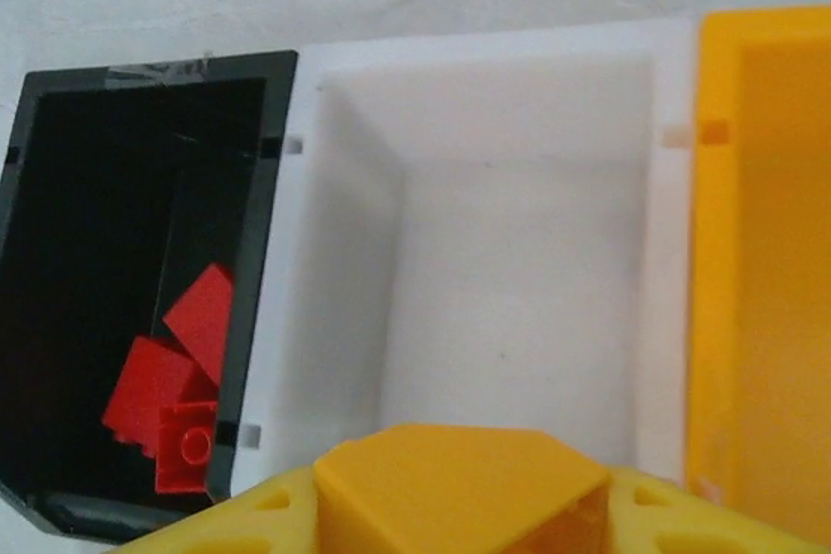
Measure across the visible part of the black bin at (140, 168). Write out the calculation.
Actual span ≈ 18.5 cm
Opposite edges: (79, 535), (153, 65)
Span in the image = √((153 - 79)² + (535 - 65)²) = 476 px
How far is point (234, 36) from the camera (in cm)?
30.3
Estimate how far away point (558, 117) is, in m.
0.20
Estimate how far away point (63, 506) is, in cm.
22.8
